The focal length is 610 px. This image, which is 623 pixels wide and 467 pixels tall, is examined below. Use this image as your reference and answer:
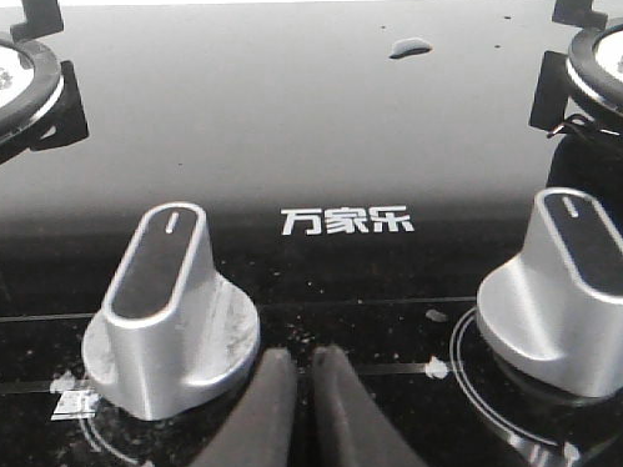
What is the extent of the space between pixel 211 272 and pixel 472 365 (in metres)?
0.074

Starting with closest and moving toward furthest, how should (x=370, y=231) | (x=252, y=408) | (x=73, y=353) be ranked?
(x=252, y=408)
(x=73, y=353)
(x=370, y=231)

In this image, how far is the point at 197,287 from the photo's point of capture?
142 mm

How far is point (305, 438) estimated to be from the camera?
0.091 metres

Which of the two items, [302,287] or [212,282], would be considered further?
[302,287]

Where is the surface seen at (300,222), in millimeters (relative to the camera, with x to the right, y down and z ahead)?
(-4, -4, 221)

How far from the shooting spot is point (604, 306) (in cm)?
12.8

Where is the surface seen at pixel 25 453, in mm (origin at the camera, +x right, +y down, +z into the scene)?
(-67, 52, 147)

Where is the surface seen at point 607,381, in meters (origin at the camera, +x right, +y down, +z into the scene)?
(0.066, 0.033, 0.139)

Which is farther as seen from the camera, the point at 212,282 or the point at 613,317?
the point at 212,282

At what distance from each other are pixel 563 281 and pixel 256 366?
0.077 metres

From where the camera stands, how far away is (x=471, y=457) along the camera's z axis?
0.477ft

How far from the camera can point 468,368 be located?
166 mm

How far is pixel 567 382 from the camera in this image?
0.141m

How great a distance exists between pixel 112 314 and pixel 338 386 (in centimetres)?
5.8

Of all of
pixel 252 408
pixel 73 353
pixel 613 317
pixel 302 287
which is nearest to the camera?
pixel 252 408

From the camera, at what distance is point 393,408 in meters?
0.156

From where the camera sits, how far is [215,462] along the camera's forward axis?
69 mm

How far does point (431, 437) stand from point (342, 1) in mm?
358

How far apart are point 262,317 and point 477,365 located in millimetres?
62

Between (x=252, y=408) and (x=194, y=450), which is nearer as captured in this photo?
(x=252, y=408)

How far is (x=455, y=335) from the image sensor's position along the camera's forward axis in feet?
0.579
